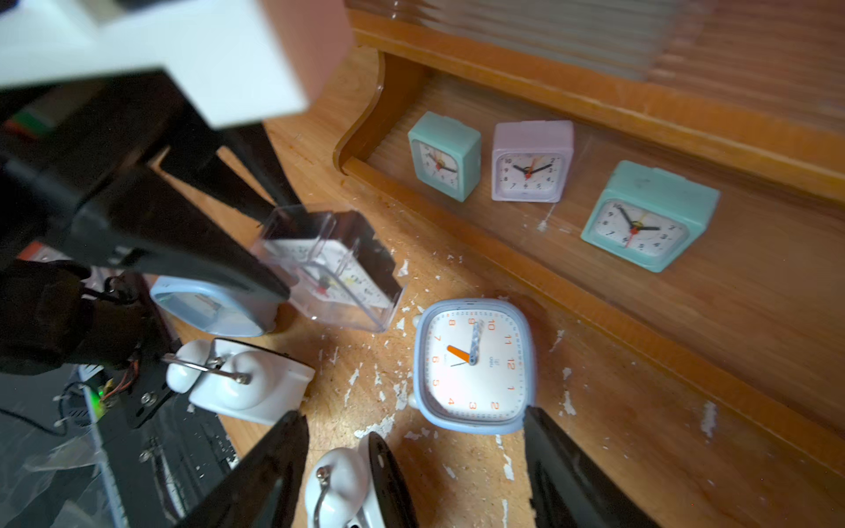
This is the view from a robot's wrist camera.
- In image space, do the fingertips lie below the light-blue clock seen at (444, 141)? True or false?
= True.
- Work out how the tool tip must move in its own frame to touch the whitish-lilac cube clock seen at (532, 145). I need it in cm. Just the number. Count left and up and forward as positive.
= [-9.2, 5.7, 18.3]
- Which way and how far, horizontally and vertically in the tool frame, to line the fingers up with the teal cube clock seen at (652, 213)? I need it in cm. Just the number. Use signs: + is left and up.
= [-15.6, 2.5]
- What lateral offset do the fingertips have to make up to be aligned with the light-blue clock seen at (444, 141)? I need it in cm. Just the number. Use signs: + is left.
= -2.4
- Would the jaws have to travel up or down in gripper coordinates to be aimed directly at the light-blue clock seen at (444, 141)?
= up
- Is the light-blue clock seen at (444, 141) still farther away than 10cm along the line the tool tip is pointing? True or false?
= True.
